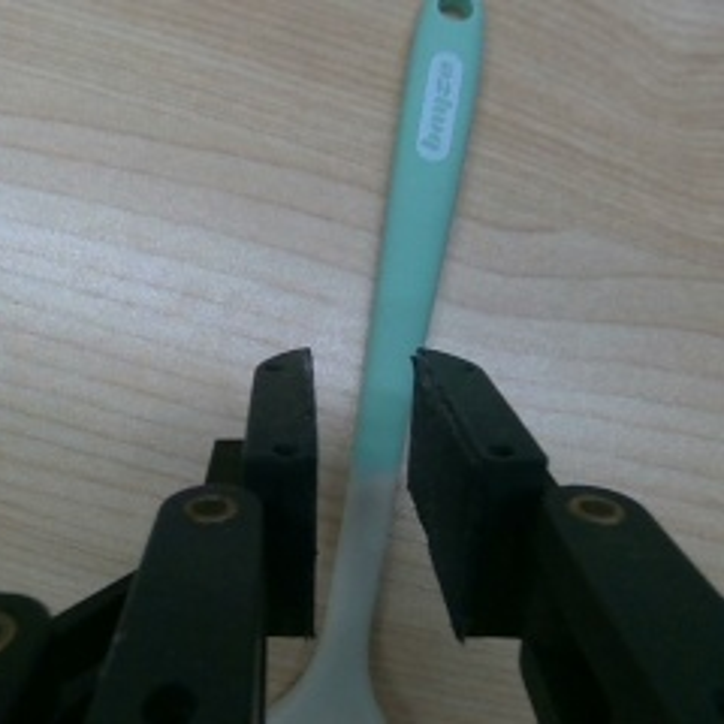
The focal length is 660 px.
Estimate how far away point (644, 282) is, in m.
0.14
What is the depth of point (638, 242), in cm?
14.2
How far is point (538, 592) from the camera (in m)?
0.07
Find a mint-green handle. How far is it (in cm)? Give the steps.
Position in the image: (441, 76)
Opposite edges: (385, 235), (445, 245)
Size in the image = √((445 - 385)² + (245 - 235)²) = 61 px
Real size ≈ 1.3 cm
Distance = focal length · real size / size in the image = 660 · 1.3 / 61 = 14.1 cm
